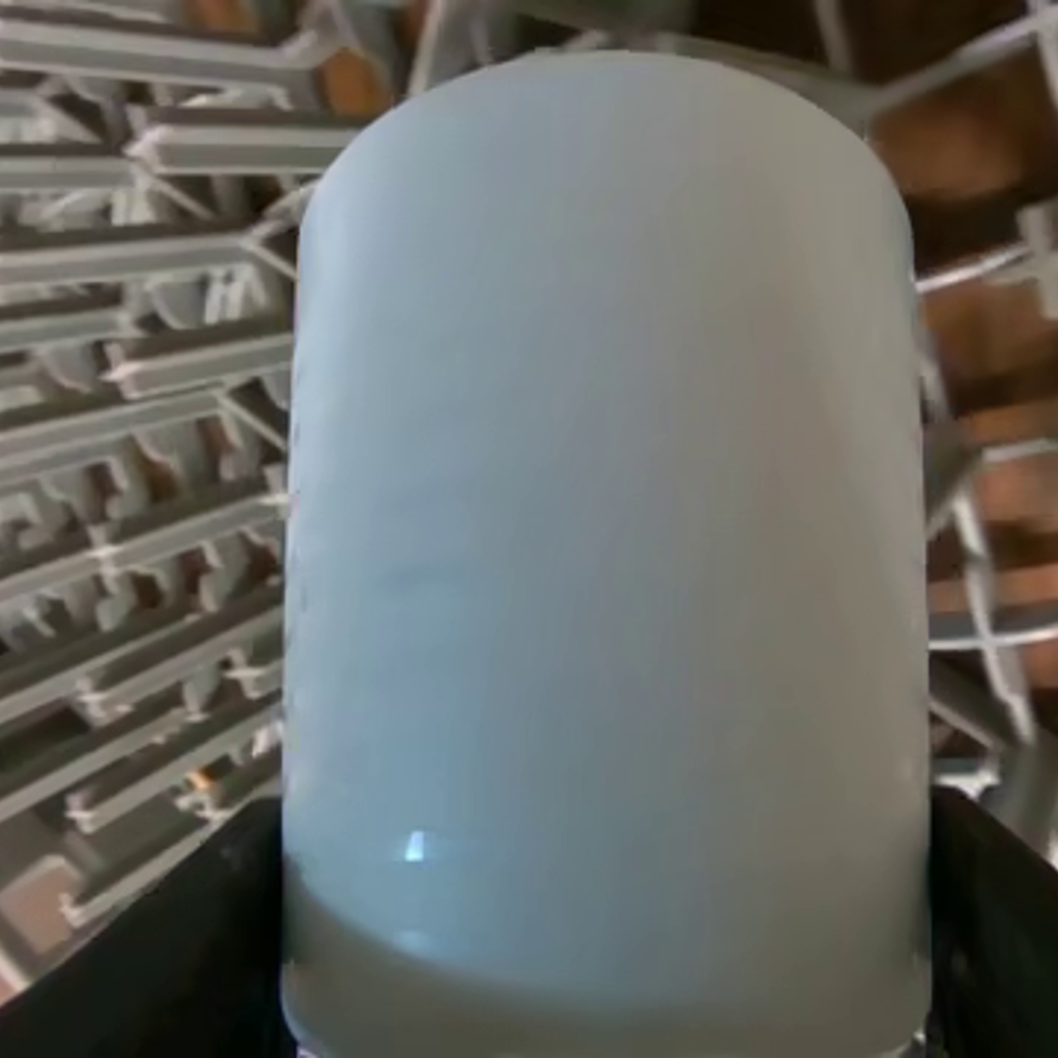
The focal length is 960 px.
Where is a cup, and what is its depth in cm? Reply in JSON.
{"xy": [603, 504], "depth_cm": 7.4}
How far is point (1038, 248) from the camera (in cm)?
11.0
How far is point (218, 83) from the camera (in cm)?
25.0
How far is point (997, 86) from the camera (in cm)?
17.8
